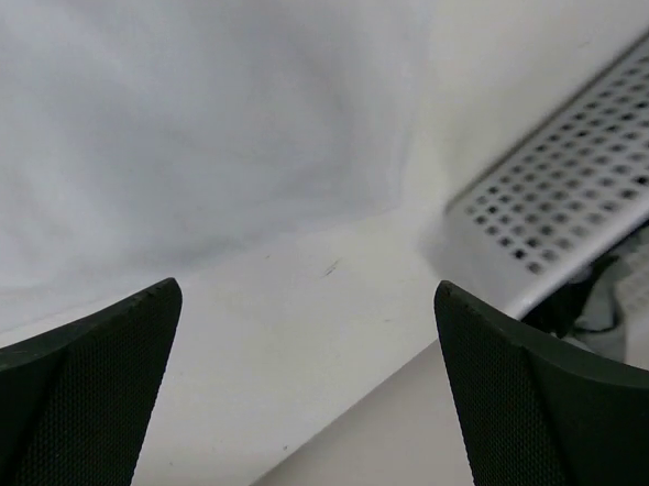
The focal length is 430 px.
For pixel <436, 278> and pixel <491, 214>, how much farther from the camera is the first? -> 11.4 centimeters
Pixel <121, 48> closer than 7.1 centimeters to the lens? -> nope
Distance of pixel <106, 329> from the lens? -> 9.9 centimeters
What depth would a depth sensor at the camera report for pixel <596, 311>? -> 40.6 centimeters
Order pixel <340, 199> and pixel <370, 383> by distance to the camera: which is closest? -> pixel <340, 199>
